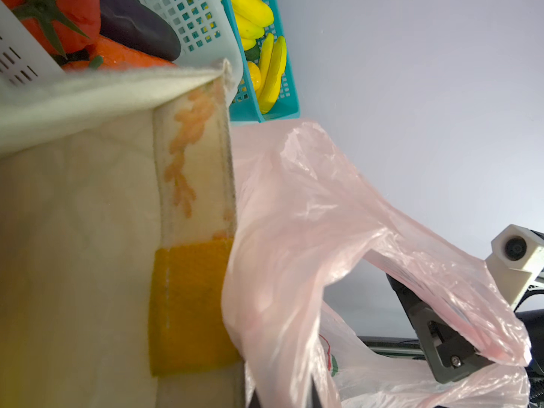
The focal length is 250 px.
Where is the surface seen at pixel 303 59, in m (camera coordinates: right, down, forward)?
(0.081, -0.343, 0.643)

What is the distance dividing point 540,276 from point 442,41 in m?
0.527

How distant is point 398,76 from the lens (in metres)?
0.573

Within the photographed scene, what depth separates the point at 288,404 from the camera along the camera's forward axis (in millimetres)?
63

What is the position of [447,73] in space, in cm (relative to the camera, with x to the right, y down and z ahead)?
(38.8, -27.0, 53.7)

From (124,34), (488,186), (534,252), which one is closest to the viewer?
(534,252)

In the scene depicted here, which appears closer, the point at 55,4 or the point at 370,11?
the point at 55,4

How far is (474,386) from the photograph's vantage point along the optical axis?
186 mm

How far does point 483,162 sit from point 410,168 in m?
0.152

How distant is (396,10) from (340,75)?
0.166m

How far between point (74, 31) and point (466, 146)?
699 mm

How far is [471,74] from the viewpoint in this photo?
0.521m

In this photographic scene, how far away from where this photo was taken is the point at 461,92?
0.536 meters

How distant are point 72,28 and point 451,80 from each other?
65.7 centimetres

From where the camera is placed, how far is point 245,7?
41.4 cm

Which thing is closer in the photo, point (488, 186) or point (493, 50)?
point (493, 50)

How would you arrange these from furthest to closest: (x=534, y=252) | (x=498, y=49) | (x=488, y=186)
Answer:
(x=488, y=186)
(x=498, y=49)
(x=534, y=252)

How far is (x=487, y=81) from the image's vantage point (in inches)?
20.26

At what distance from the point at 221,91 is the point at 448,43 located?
2.141 feet

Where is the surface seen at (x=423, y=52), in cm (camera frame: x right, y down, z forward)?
(33.9, -31.5, 54.3)

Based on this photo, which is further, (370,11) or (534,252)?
(370,11)

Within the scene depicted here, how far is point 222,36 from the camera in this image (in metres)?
0.351

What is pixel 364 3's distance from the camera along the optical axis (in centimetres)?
56.1
